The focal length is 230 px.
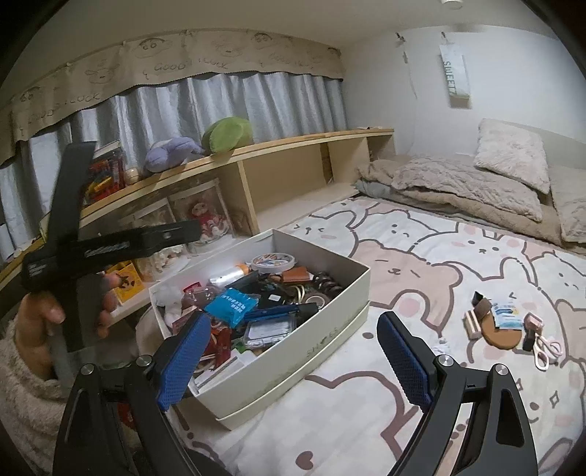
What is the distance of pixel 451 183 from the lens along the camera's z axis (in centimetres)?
68.5

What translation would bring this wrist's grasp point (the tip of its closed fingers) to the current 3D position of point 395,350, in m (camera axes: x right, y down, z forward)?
(0.044, 0.008, -0.041)

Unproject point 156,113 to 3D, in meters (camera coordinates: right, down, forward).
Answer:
(-0.526, -0.527, 0.621)

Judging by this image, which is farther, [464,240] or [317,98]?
[317,98]

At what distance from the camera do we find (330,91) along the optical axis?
3.722ft

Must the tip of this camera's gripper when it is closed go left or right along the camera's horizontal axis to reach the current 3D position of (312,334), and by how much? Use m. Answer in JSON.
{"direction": "right", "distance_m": 0.022}

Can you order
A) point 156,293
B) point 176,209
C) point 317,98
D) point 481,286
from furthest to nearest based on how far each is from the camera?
point 317,98 > point 176,209 > point 481,286 > point 156,293

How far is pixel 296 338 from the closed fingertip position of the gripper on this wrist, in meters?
0.14

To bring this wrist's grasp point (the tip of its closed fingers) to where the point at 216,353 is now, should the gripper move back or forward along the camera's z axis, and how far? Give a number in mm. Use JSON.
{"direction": "forward", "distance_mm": 140}

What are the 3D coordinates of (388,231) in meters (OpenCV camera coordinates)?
(0.299, -0.067, 0.682)

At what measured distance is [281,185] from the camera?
1.03m

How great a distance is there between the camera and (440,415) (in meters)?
0.04

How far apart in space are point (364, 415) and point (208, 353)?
22.9 centimetres

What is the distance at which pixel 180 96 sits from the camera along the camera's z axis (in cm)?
66.2

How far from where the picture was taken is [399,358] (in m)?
0.08

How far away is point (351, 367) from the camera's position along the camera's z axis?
310 millimetres

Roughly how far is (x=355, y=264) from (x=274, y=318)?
0.510 feet

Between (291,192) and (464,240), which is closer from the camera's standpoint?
(464,240)

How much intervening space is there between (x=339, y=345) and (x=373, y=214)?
57.8 cm

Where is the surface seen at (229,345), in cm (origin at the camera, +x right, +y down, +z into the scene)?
(-8.9, 12.6, 27.9)

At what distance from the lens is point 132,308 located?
1.576ft

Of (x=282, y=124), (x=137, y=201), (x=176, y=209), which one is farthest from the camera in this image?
(x=282, y=124)

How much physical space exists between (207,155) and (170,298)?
0.41 metres

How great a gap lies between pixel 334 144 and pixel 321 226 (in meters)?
0.63

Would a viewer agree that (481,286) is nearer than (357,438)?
No

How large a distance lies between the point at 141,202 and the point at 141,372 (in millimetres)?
631

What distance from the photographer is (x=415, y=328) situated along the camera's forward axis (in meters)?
0.35
